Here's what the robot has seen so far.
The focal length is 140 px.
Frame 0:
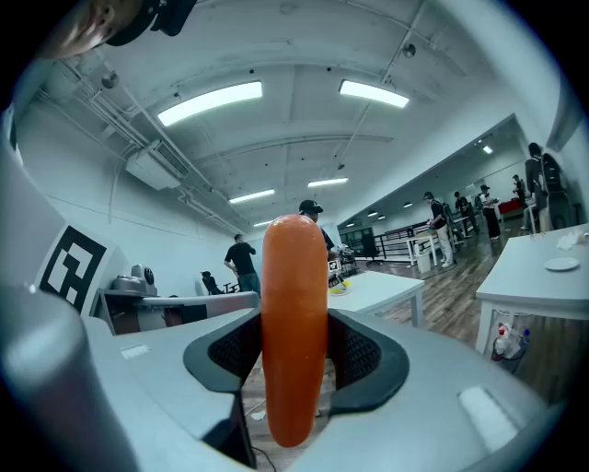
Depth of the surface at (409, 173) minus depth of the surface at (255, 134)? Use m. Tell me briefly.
by 0.41 m
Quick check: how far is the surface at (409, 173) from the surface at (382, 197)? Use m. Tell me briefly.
Around 1.15 m.
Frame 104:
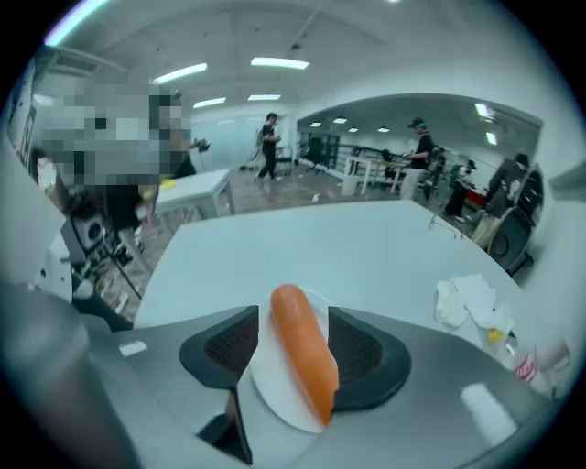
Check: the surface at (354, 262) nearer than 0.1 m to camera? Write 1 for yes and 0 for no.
0
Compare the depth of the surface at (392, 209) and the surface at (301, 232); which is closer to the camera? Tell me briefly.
That's the surface at (301, 232).
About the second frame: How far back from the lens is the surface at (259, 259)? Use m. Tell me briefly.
It's roughly 0.26 m from the lens.
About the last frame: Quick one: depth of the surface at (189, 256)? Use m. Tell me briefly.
0.26 m or so.
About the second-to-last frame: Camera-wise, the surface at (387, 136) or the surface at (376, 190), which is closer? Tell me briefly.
Looks like the surface at (387, 136).
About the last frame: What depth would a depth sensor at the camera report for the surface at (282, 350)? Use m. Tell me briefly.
0.14 m.
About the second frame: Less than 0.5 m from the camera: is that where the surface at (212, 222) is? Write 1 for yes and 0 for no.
1
